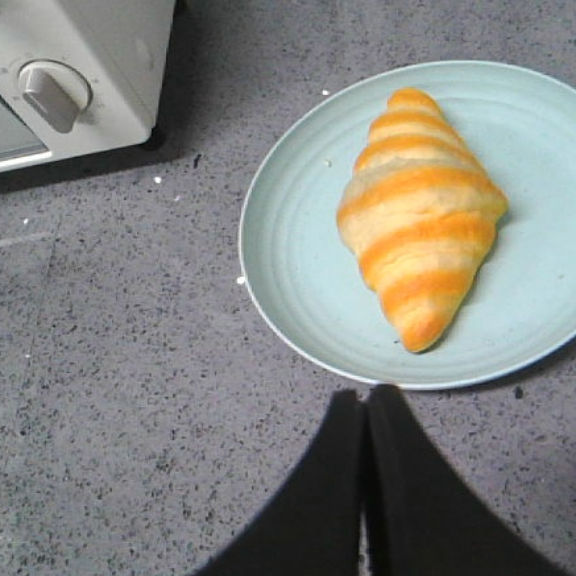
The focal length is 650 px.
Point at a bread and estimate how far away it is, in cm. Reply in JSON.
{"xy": [421, 208], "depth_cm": 30.1}
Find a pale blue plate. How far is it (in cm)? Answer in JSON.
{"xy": [564, 165], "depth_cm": 34.7}
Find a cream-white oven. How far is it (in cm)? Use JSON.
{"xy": [57, 40], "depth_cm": 32.5}
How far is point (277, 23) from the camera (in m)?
0.485
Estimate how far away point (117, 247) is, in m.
0.391
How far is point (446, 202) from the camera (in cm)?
30.0
